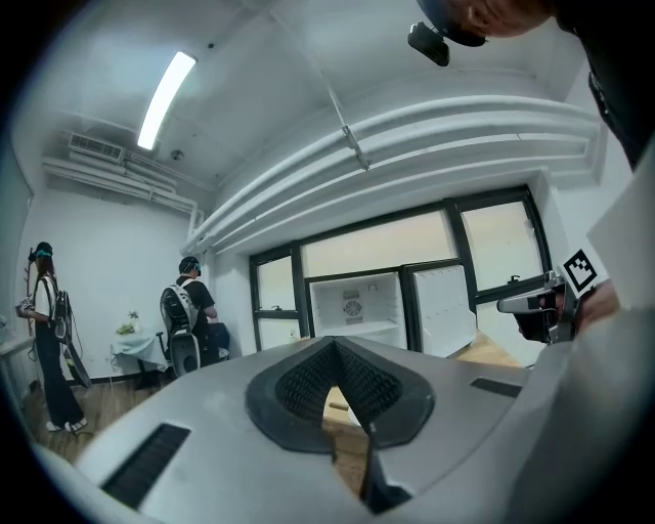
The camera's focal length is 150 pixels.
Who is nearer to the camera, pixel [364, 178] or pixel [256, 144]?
Pixel [364, 178].
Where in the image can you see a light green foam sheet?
Not in frame.
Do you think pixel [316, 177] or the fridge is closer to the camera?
The fridge.
